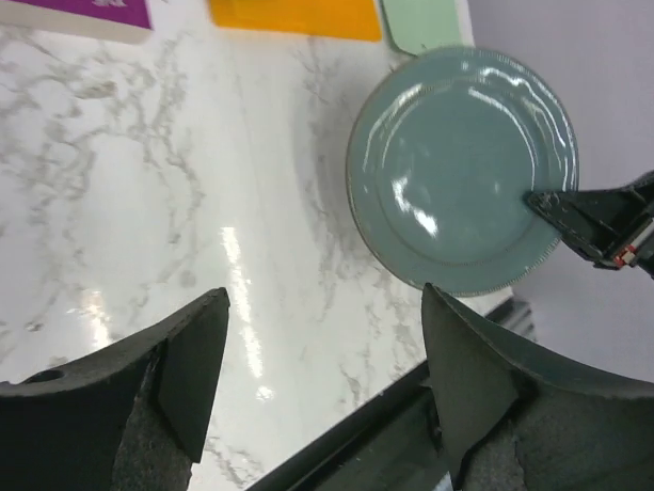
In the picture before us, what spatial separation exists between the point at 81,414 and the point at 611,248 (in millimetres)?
411

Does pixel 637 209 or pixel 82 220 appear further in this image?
pixel 637 209

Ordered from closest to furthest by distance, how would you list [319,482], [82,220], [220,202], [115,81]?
[82,220] → [115,81] → [220,202] → [319,482]

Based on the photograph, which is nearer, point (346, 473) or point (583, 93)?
point (346, 473)

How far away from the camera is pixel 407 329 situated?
492 mm

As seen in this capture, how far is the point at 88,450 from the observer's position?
6.3 centimetres

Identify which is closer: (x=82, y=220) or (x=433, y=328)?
(x=433, y=328)

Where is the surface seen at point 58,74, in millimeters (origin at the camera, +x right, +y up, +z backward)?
(-161, 103, -248)

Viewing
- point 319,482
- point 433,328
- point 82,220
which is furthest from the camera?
point 319,482

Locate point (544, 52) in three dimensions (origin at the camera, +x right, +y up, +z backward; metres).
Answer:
(0.366, 0.324, -0.694)

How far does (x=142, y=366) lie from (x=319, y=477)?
1.145 ft

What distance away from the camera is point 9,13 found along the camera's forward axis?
22.3cm

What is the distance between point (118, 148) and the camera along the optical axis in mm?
270

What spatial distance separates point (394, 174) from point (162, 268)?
20.7 cm

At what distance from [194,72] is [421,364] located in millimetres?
402

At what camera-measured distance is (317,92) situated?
413 millimetres

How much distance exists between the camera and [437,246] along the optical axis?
382 mm

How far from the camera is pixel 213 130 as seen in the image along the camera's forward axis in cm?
32.3

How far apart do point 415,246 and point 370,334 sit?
0.119 metres

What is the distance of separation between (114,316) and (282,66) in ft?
0.842

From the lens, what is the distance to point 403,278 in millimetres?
369

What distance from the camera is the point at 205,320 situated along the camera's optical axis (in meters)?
0.120

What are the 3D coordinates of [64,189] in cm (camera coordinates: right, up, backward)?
(-15.6, 3.3, -24.6)
